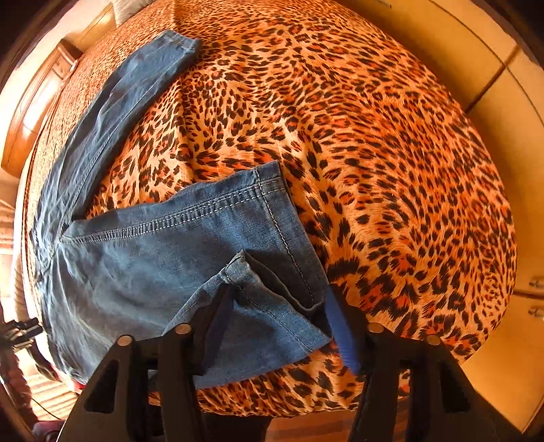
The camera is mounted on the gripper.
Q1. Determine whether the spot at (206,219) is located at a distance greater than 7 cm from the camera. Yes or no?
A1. Yes.

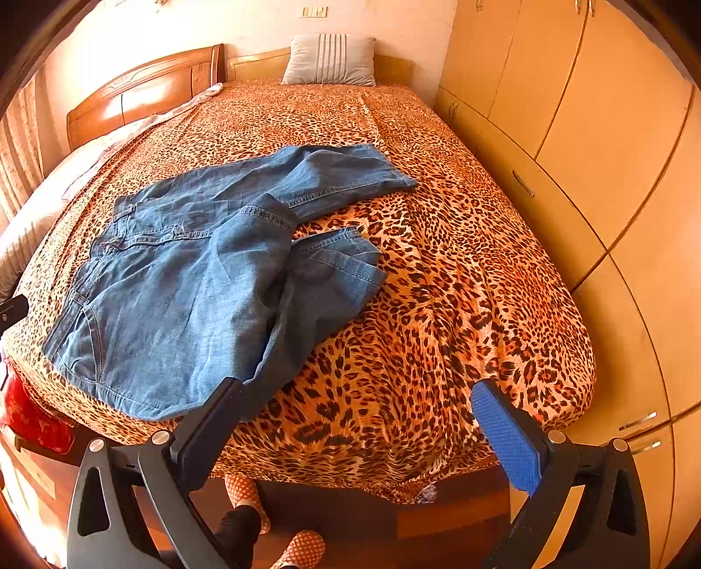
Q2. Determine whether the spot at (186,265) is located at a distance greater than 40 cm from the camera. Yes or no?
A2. No.

